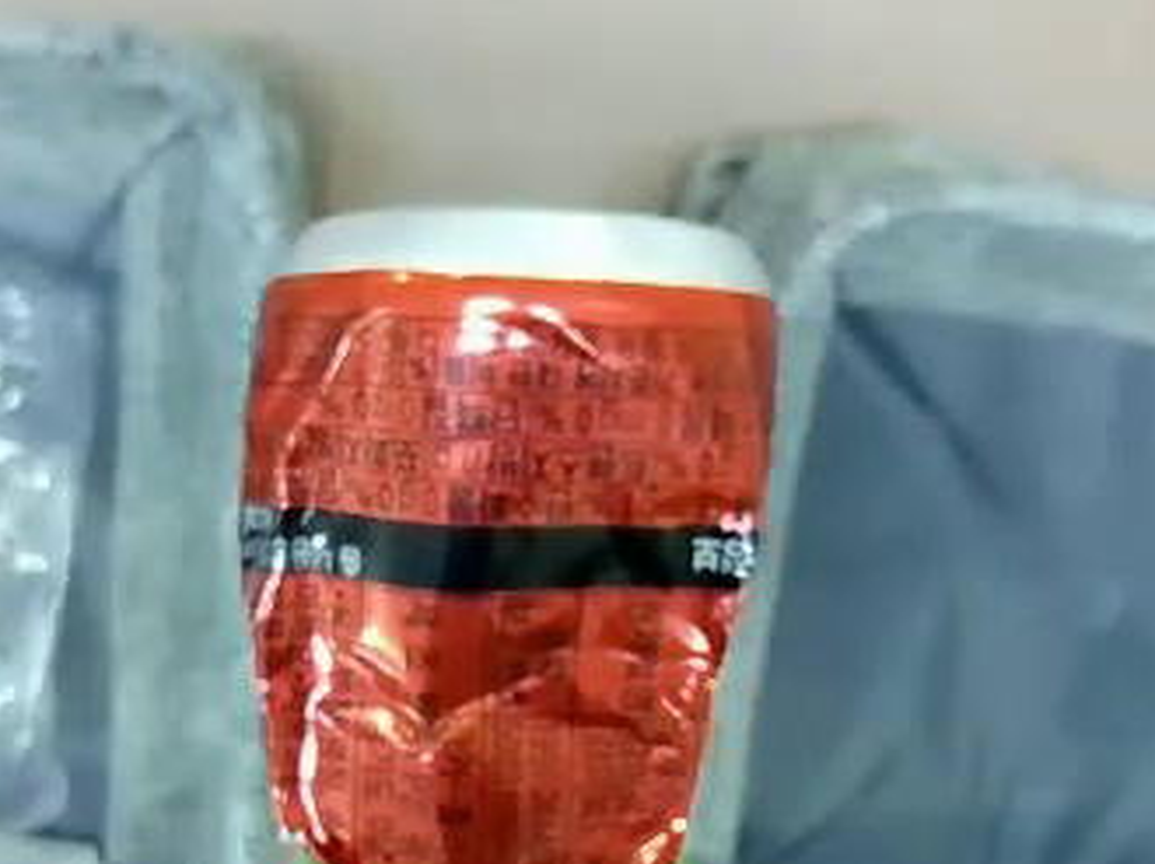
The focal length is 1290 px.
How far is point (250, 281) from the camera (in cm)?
19.7
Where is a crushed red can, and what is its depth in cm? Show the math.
Location: (498, 806)
Edge pixels: (266, 759), (691, 791)
Apparent size = √((691 - 266)² + (791 - 759)²) = 426 px
True size ≈ 3.7 cm
Depth = focal length × true size / apparent size = 1290 × 3.7 / 426 = 11.2 cm
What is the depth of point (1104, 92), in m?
0.266
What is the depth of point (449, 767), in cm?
10.3
